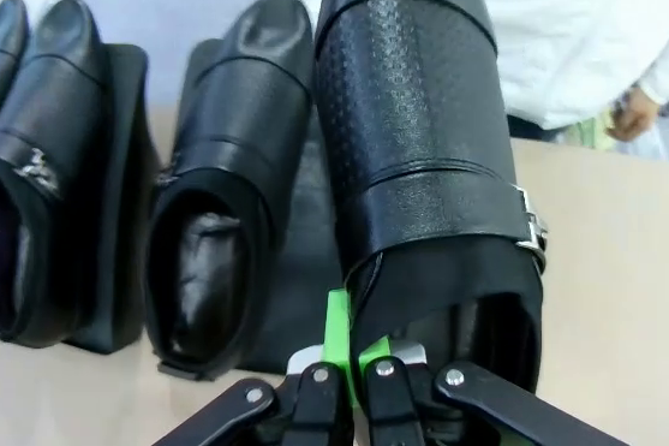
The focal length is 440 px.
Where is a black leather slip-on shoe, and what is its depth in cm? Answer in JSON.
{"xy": [222, 195], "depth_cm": 21.9}
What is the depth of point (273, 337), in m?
0.31
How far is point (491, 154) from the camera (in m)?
0.13
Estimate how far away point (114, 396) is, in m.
0.33
